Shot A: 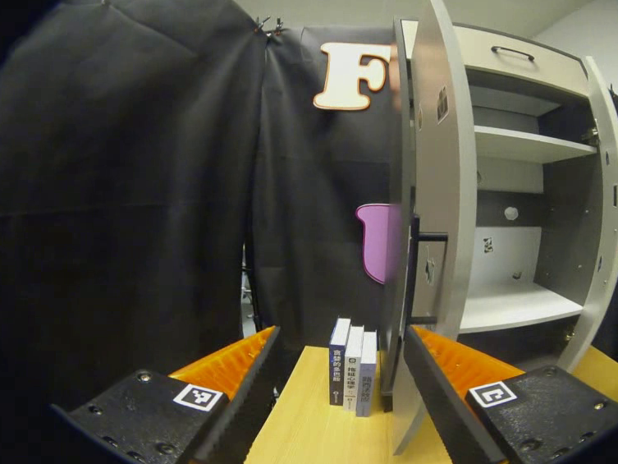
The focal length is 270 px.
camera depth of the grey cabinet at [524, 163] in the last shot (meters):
0.571
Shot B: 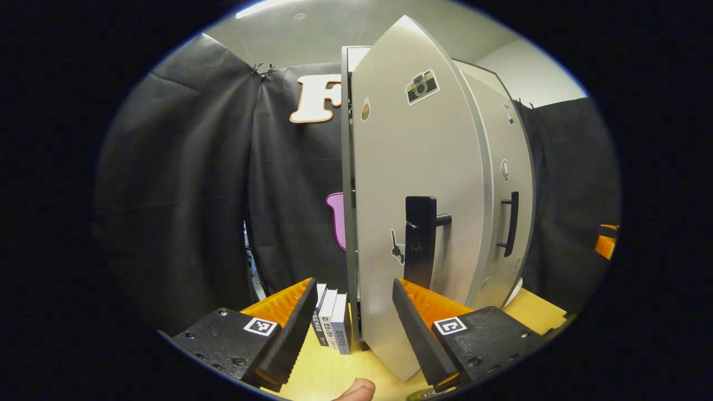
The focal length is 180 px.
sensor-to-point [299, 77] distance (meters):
0.611
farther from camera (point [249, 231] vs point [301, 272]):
point [301, 272]
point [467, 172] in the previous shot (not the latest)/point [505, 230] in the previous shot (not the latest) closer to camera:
point [467, 172] in the previous shot (not the latest)
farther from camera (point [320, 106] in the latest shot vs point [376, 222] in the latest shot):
point [320, 106] in the latest shot
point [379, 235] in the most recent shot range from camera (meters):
0.267
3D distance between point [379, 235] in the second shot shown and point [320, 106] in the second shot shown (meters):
0.655
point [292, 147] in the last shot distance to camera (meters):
0.664
